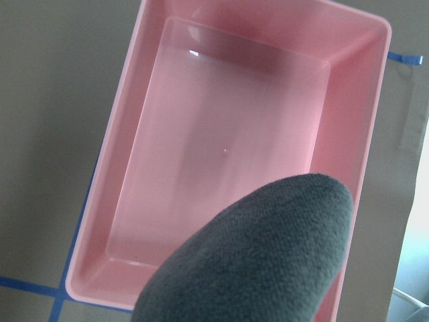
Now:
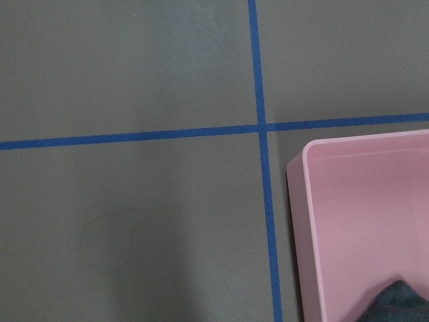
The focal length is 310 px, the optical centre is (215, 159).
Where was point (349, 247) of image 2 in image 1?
[194, 111]
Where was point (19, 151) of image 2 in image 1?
out of view
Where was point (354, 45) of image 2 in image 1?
out of view
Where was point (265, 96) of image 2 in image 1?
out of view
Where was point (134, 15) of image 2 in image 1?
out of view
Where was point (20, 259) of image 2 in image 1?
out of view
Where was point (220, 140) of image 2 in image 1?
out of view
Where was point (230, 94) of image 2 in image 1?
out of view
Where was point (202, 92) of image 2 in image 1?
out of view
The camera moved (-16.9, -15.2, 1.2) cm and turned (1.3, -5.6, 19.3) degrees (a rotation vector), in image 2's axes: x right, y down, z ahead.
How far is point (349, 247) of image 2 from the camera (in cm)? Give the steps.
In image 1: (194, 111)
Lens distortion: small
With the camera's turn undone = (194, 111) rotated by (-1.3, 5.6, -19.3) degrees = (210, 123)
Shift in x = 210 - 349 = -139 px
Pixels from centre = 210 - 215 = -5 px
Depth = (focal length * move right - pixels from centre * move ahead) / shift = (310 * (-16.9) - (-5) * 1.2) / (-139) = (-5239 - (-6)) / (-139) = -5233 / (-139) = 37.6 cm
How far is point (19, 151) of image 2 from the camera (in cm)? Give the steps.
In image 1: out of view, so can't triangulate
Depth by eye ≈ 38.2 cm
